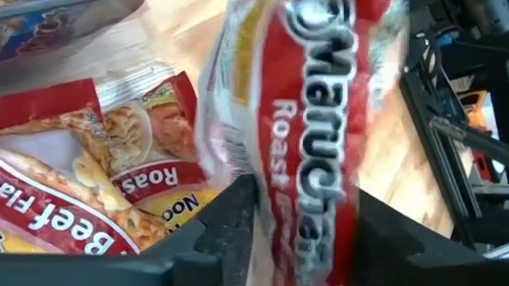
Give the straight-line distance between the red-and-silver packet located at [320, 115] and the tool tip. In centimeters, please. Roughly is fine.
5 centimeters, roughly.
